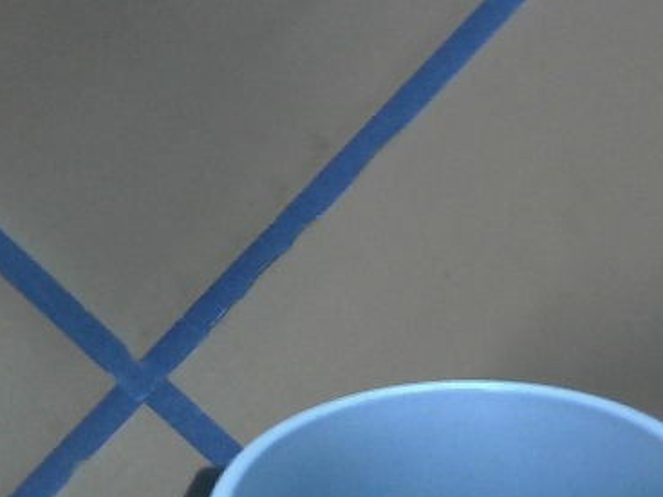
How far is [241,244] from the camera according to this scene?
0.265m

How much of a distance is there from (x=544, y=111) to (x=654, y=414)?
0.344 feet

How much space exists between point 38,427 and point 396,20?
0.167 m

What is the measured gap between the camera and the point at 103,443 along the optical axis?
0.266 m

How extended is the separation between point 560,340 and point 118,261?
0.465 ft

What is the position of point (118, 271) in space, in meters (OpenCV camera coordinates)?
(-0.065, 0.007, 0.265)

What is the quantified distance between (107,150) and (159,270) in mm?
40

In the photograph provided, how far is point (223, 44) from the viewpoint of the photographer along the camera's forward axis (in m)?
0.264

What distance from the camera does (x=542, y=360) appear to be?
269 millimetres

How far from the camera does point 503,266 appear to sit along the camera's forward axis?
0.878ft

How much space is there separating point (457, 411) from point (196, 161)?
13.0 centimetres

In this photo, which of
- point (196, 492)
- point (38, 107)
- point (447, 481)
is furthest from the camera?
point (38, 107)

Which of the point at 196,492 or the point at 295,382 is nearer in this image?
the point at 196,492

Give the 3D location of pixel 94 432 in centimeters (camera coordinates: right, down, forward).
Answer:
(-7.2, 5.6, 26.6)

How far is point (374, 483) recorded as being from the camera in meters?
0.174

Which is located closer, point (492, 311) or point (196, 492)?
point (196, 492)

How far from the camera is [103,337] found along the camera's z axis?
0.265 metres

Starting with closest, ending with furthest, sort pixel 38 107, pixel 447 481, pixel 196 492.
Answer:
1. pixel 196 492
2. pixel 447 481
3. pixel 38 107

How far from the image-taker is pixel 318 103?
0.265 meters

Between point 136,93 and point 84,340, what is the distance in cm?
7.8

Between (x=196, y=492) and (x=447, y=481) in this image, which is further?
(x=447, y=481)

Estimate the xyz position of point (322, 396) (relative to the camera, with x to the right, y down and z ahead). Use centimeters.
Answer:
(-0.3, 4.6, 26.7)

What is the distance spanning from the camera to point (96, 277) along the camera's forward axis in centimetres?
26.5
